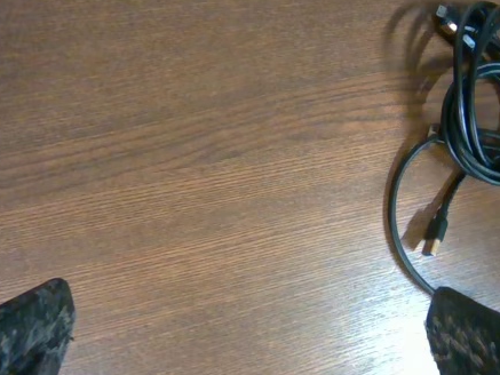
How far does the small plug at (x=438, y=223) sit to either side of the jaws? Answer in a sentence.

Centering the tool tip on the small plug at (x=438, y=223) calls for a sideways translation of 142 mm to the right.

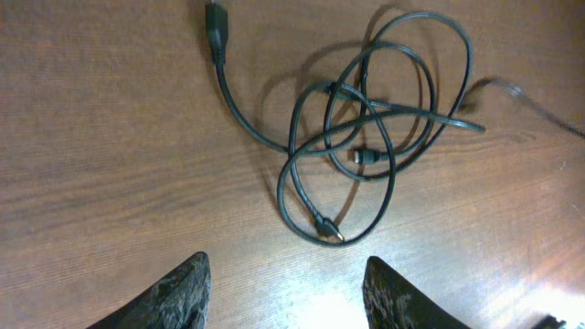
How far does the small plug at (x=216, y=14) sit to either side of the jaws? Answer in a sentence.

Centering the tool tip on the small plug at (x=216, y=14) calls for a sideways translation of 58 mm to the left.

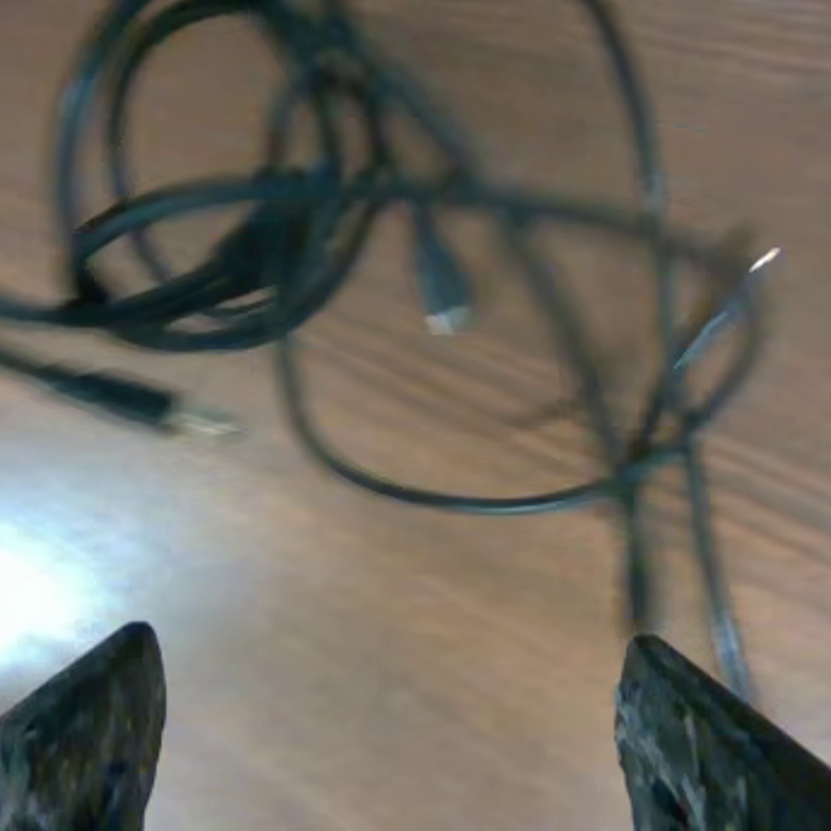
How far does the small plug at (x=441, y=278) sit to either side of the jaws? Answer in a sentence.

Centering the tool tip on the small plug at (x=441, y=278) calls for a sideways translation of 19 mm to the right.

